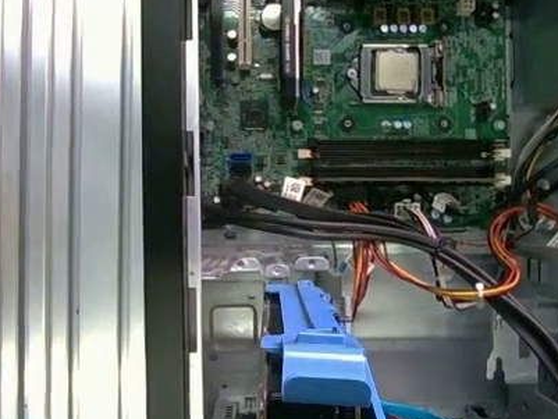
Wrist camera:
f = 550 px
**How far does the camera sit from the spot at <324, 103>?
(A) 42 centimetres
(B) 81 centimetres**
(A)

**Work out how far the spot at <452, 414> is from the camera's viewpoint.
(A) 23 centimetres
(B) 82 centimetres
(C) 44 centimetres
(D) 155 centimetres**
(C)

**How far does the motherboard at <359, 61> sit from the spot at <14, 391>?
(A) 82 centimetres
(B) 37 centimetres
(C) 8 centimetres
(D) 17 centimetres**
(B)

